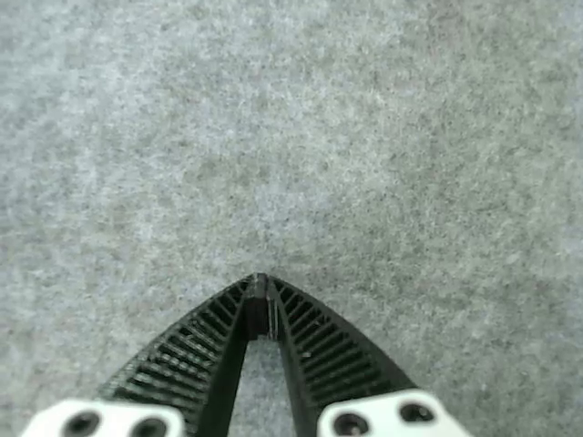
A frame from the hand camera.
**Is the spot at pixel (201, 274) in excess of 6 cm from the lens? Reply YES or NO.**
YES.

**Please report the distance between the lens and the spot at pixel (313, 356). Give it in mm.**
In camera coordinates, the spot at pixel (313, 356) has a depth of 91 mm.

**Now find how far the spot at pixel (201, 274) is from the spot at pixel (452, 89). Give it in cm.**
The direct distance between the spot at pixel (452, 89) and the spot at pixel (201, 274) works out to 10.0 cm.

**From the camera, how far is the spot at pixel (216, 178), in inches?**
The estimated depth of the spot at pixel (216, 178) from the camera is 5.1 in.

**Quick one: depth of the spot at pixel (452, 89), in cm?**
The estimated depth of the spot at pixel (452, 89) from the camera is 13.5 cm.

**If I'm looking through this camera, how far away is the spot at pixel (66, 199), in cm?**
From where the picture was taken, the spot at pixel (66, 199) is about 12.7 cm away.

